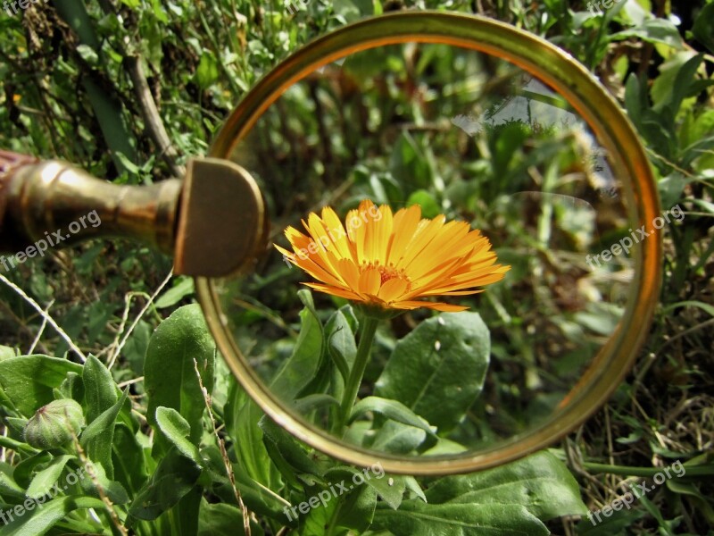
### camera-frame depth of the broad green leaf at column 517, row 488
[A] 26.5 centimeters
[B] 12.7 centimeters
A

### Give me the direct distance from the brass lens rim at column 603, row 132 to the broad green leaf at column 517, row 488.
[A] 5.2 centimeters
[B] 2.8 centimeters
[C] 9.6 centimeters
C

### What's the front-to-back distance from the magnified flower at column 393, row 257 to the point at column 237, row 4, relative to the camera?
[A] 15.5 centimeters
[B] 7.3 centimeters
B

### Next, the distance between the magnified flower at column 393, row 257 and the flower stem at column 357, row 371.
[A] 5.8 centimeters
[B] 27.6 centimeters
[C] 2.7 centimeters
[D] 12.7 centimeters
C

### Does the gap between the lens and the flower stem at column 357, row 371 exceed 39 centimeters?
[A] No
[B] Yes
A

